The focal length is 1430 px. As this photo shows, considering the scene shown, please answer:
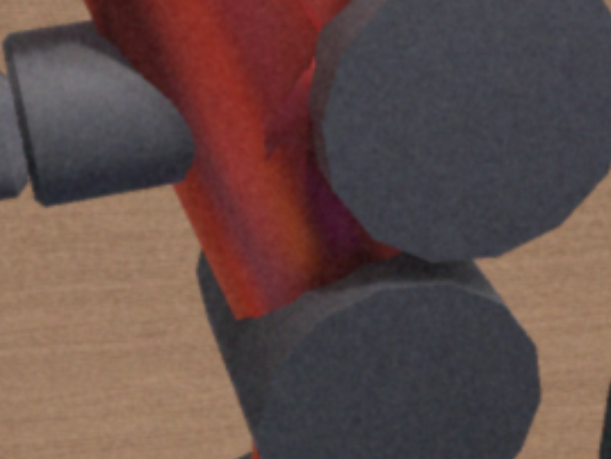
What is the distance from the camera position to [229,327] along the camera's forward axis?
555 millimetres

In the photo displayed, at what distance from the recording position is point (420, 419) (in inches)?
20.67

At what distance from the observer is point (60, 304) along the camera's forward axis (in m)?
2.231

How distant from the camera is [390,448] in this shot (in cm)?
52.8

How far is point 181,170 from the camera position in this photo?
0.493 m
